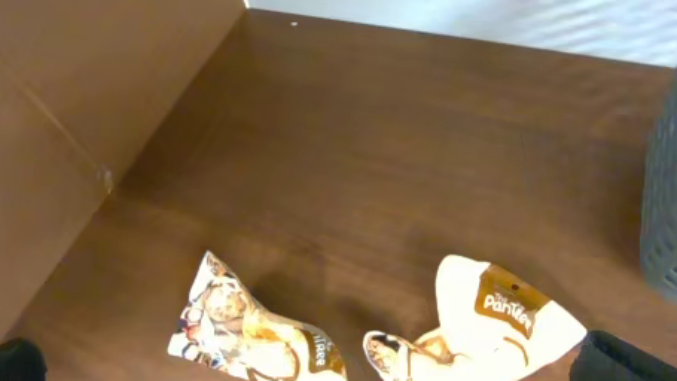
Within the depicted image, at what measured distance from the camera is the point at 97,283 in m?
0.611

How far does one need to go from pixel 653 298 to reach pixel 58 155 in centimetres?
70.4

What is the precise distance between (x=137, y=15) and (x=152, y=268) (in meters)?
0.347

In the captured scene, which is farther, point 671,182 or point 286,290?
point 286,290

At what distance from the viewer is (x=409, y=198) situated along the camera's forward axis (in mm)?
609

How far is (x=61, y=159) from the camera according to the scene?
0.605 m

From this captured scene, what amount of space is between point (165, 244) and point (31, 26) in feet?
0.970

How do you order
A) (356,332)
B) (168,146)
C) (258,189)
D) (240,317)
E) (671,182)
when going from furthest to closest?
(168,146) > (258,189) > (356,332) > (240,317) > (671,182)

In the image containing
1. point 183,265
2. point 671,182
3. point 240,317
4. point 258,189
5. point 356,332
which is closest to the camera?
point 671,182

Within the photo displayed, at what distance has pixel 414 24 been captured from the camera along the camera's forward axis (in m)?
0.773

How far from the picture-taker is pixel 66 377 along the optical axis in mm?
547

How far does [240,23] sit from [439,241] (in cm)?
55.1

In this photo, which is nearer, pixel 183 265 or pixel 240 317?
pixel 240 317

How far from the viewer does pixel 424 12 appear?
2.453 feet

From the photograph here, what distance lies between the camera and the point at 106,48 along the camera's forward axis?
2.060 ft

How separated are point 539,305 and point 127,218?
1.735 feet

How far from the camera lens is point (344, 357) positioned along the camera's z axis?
0.513 m

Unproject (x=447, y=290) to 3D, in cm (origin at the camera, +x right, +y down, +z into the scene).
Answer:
(10.8, 10.0, 48.2)

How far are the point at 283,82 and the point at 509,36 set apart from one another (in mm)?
349

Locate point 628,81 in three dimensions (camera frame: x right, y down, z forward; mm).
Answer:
(395, -149, 659)

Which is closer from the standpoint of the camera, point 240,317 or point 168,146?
point 240,317

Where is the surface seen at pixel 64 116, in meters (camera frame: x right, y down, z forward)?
(-0.341, -0.092, 0.594)

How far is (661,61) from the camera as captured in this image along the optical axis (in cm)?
66.0
